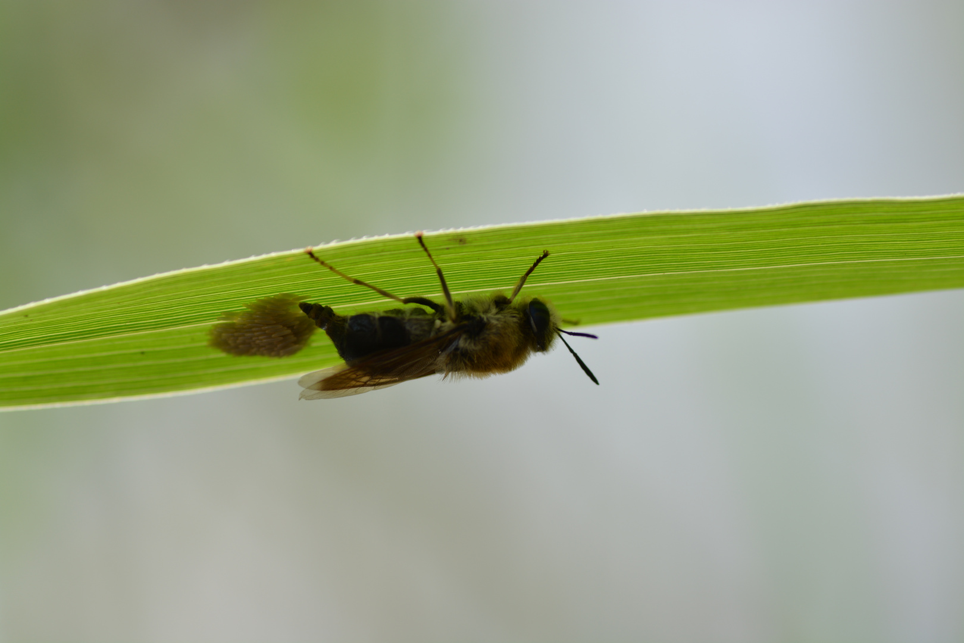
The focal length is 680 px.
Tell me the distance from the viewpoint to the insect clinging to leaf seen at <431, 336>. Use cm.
It's roughly 3.7 centimeters from the lens.

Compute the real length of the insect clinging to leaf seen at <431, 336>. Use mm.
Looks like 16 millimeters.

